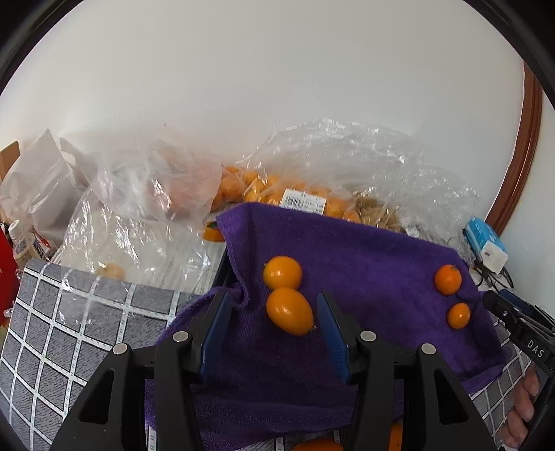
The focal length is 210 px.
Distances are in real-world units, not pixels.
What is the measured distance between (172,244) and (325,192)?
0.21m

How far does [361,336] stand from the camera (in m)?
0.07

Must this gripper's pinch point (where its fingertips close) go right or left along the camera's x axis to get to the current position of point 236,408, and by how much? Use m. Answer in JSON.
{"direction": "left", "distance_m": 0.020}

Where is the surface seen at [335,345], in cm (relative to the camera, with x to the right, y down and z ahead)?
(2.4, 4.0, 7.4)

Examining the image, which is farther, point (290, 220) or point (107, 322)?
point (290, 220)

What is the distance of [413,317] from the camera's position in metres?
0.18

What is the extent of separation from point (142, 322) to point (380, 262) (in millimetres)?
264

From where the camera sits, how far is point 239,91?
0.27 metres

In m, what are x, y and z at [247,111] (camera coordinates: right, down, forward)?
(-0.042, -0.206, 0.293)

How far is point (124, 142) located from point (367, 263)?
1.508 ft

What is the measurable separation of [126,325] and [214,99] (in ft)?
1.08

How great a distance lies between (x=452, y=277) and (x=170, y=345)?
0.30 m

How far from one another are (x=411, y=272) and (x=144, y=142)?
1.579 ft

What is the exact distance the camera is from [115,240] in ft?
0.56

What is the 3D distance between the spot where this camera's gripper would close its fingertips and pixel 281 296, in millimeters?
23

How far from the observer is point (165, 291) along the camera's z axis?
16.5 centimetres

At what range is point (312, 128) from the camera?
0.26 metres

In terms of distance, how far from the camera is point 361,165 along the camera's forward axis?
0.989ft

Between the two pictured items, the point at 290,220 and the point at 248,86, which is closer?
the point at 290,220

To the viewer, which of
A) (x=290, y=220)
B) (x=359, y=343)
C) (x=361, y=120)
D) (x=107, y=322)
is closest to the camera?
(x=359, y=343)

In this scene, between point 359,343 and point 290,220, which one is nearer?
point 359,343

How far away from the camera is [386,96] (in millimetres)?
265

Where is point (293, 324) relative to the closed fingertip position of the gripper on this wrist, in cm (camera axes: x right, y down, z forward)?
(1.4, 2.4, 1.1)

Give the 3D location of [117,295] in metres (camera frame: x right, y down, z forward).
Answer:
(-0.137, 0.048, 0.146)

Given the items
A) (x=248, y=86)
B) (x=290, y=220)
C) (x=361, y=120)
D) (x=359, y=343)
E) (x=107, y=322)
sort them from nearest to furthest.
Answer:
(x=359, y=343) → (x=107, y=322) → (x=290, y=220) → (x=248, y=86) → (x=361, y=120)

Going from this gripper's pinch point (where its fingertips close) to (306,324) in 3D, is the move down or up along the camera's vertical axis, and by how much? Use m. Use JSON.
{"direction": "down", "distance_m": 0.025}

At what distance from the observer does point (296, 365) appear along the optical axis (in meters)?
0.14
